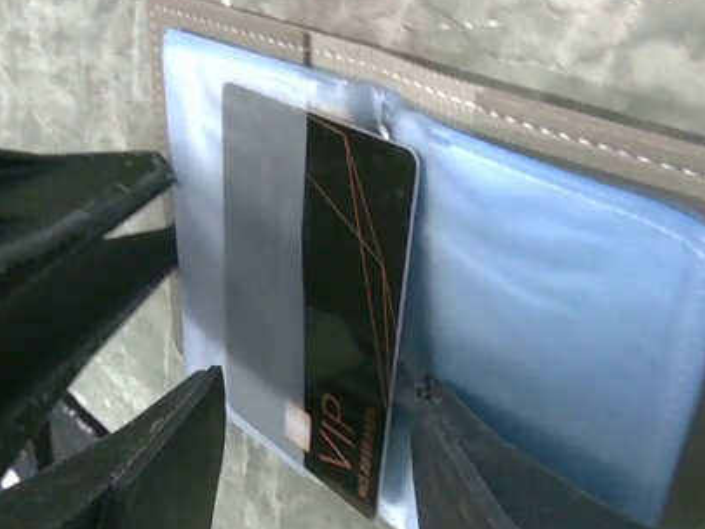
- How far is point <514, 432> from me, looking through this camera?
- 131 mm.
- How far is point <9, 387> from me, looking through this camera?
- 168 mm.
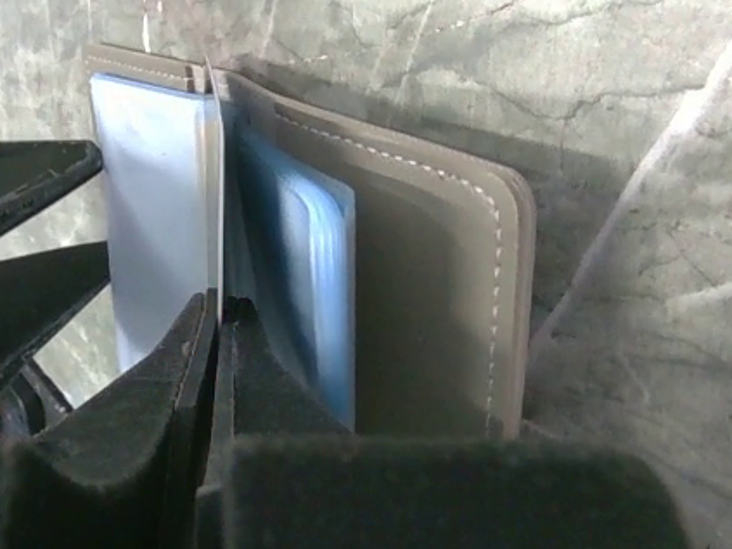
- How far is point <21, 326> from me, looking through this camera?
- 203 mm.
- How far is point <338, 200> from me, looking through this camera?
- 127 mm.
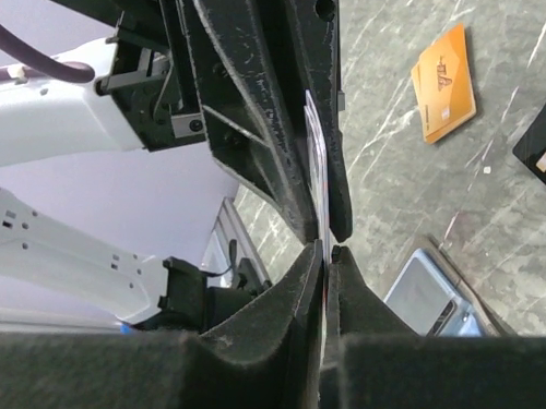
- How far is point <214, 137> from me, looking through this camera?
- 204 mm.
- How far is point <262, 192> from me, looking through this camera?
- 186 mm.
